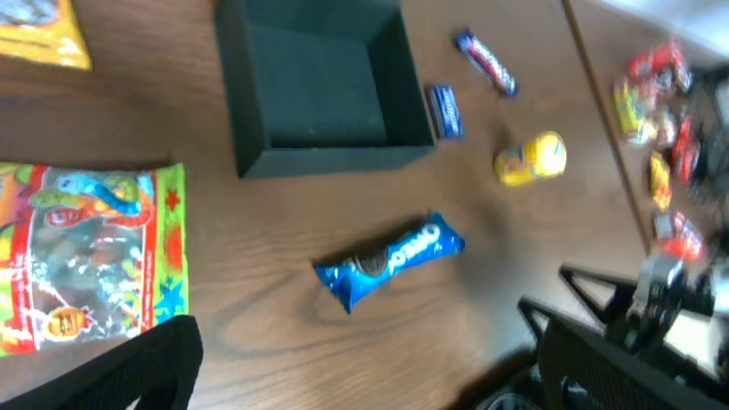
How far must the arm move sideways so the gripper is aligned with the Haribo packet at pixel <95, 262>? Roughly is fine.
About 20 cm left, I think.
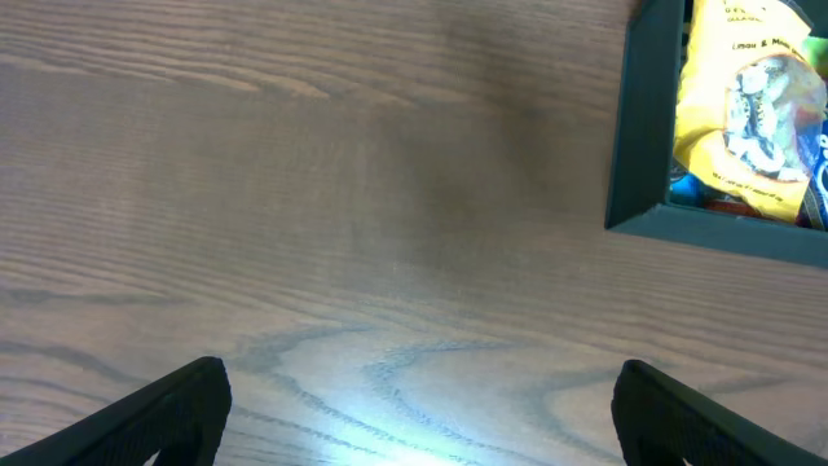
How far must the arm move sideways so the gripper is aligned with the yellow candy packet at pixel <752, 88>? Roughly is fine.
About 21 cm right, I think.
